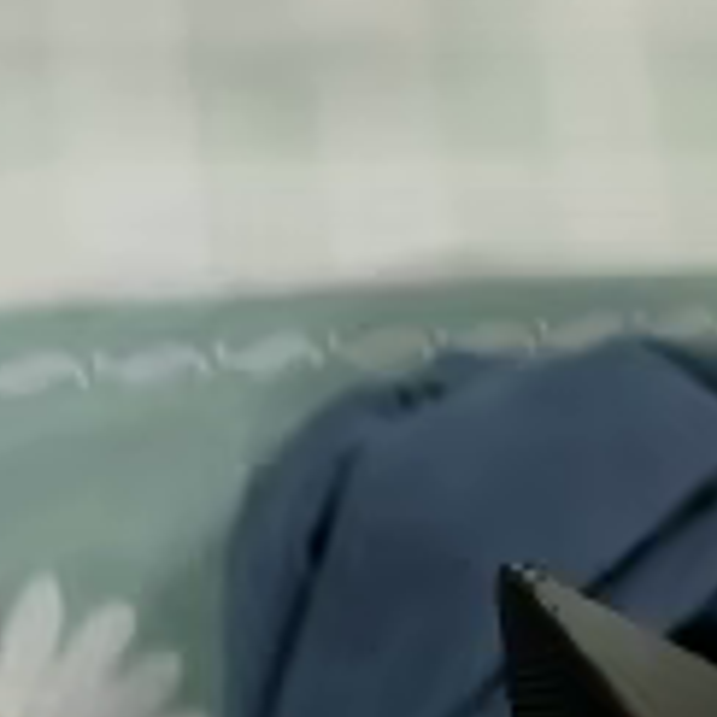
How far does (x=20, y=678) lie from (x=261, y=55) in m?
0.189

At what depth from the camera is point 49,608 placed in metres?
0.357

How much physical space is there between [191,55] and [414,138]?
0.072m

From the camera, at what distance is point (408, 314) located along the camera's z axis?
0.416m

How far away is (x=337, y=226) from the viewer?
0.412 meters

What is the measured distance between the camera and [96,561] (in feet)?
1.196

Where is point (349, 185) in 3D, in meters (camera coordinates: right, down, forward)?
(-0.003, -0.051, 0.416)

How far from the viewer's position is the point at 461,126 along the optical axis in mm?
435

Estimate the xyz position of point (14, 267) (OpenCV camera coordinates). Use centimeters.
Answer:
(-9.1, -2.4, 37.0)

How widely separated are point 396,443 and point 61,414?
9.0cm

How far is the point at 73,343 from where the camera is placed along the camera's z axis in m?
0.373

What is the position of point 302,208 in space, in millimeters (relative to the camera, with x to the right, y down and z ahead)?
(-16, -43, 408)

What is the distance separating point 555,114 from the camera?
1.475ft

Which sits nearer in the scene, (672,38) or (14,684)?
(14,684)

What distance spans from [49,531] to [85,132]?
0.362ft

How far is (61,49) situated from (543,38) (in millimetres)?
155

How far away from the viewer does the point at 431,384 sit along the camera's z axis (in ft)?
1.347

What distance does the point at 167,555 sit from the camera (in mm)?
373

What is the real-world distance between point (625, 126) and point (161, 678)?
22.8cm
